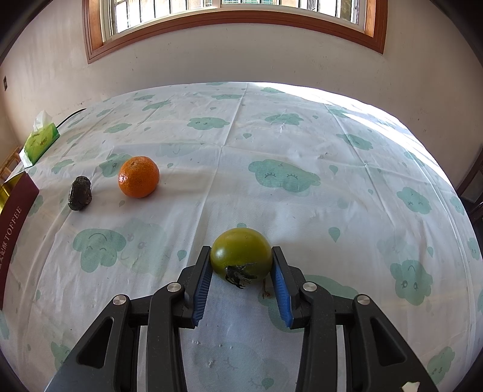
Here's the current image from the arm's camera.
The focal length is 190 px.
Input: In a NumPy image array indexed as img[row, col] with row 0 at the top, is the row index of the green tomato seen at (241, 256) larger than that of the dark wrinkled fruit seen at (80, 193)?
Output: Yes.
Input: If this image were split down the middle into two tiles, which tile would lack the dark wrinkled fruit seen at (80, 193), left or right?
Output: Right.
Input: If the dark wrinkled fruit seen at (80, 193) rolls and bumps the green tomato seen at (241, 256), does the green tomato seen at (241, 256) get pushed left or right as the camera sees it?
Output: Right.
